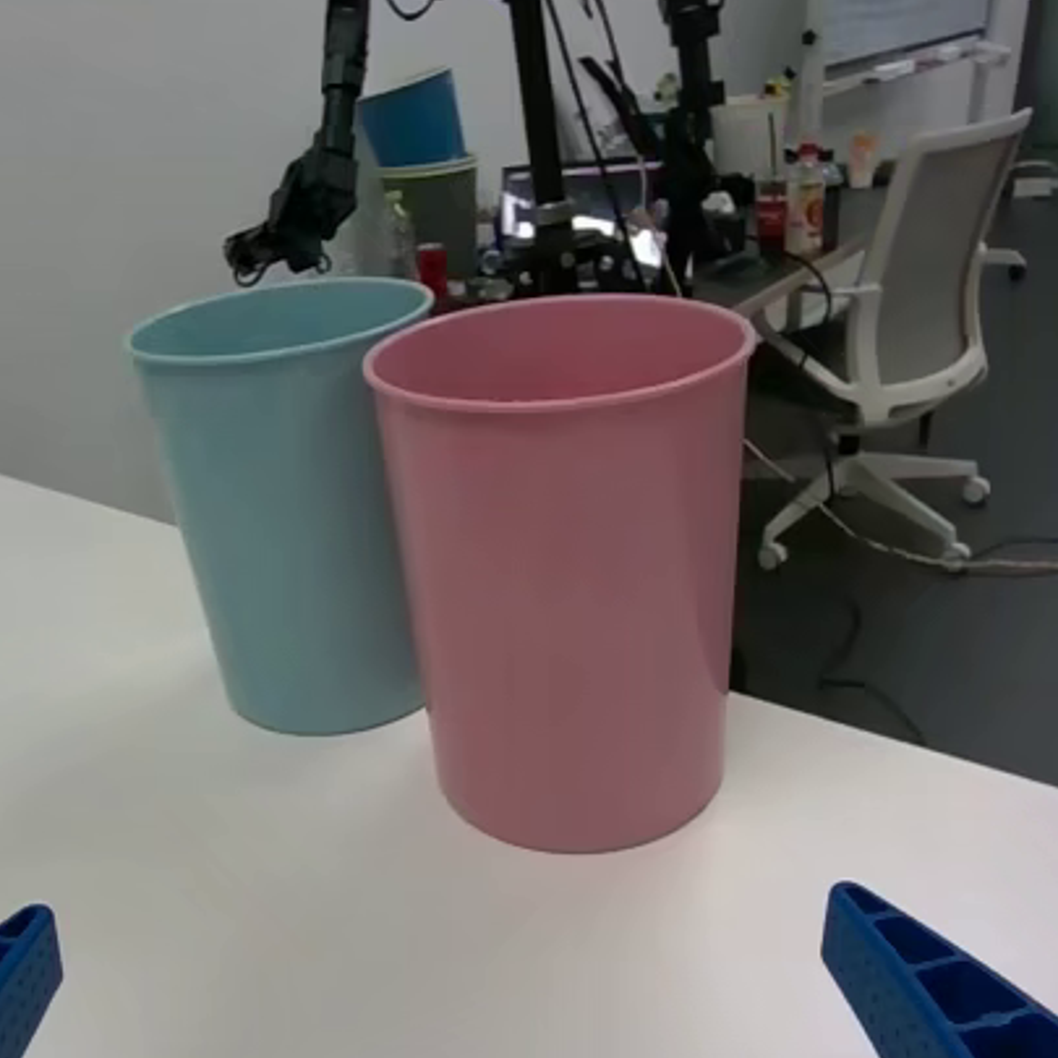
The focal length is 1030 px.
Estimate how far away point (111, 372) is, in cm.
175.1
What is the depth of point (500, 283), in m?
1.035
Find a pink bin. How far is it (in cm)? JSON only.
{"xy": [565, 518], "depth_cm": 38.9}
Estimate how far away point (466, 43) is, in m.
2.207
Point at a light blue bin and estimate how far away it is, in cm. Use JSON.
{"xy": [270, 445], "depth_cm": 49.7}
